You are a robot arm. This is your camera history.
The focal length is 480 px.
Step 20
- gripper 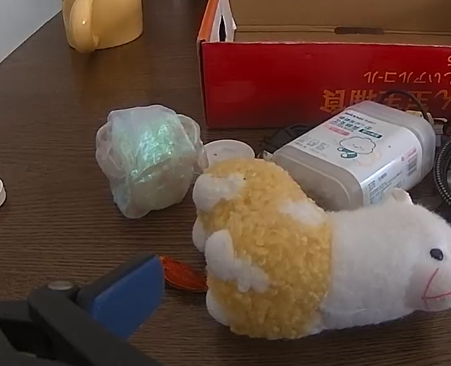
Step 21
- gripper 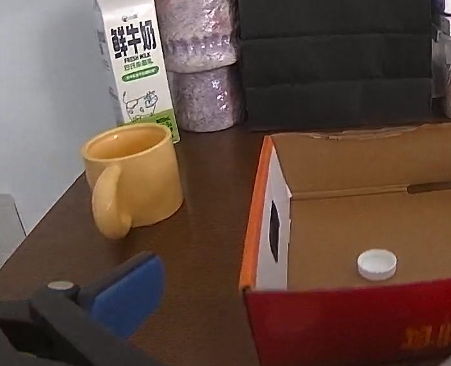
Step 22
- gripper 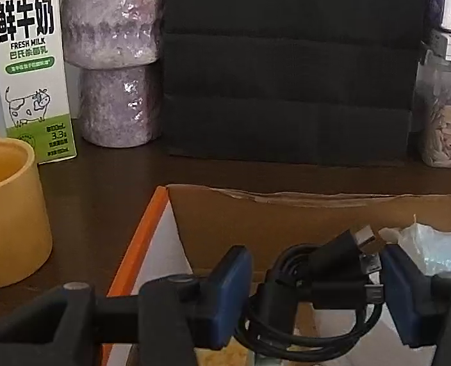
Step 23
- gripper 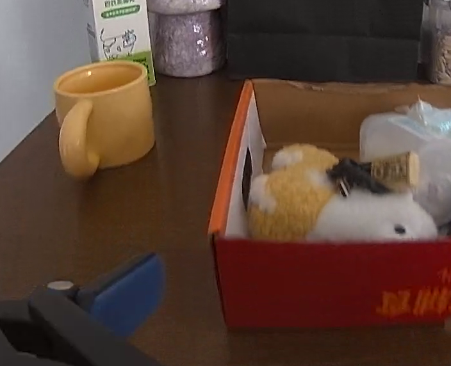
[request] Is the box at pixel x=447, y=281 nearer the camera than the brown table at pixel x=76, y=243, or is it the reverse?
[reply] the box
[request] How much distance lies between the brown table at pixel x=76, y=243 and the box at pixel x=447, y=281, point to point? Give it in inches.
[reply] About 10.3 in, straight-line.
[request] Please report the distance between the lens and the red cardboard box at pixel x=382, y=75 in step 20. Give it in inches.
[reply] 12.8 in from the camera.
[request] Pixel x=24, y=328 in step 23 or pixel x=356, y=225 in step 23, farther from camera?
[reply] The more distant is pixel x=356, y=225 in step 23.
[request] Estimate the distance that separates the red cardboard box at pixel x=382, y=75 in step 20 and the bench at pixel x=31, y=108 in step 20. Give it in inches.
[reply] About 12.2 in, straight-line.
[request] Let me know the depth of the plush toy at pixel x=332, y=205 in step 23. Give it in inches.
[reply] The camera is 11.2 in from the plush toy at pixel x=332, y=205 in step 23.
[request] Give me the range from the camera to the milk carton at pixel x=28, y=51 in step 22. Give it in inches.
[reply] Approximately 17.0 in.
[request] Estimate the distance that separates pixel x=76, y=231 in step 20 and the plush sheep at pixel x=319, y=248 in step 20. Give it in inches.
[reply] Looks like 6.3 in.
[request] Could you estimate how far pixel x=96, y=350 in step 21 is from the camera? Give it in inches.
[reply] 3.0 in from the camera.
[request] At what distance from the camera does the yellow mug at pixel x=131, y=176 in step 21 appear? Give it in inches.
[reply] The camera is 17.5 in from the yellow mug at pixel x=131, y=176 in step 21.
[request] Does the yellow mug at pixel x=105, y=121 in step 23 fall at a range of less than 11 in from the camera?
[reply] no
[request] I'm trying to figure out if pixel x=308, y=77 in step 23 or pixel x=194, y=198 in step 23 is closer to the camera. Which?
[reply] Pixel x=194, y=198 in step 23, I think.
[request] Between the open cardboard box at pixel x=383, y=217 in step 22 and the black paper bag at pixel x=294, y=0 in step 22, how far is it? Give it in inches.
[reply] Around 9.6 in.
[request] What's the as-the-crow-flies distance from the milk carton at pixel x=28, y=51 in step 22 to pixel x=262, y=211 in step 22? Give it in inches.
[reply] My estimate is 11.6 in.
